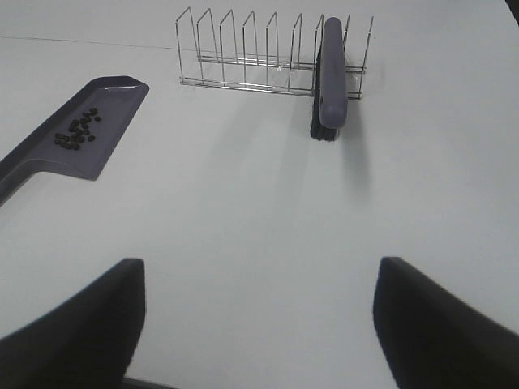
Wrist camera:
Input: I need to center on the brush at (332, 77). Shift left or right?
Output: The brush at (332, 77)? right.
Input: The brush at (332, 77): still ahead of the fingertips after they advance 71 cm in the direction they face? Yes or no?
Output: No
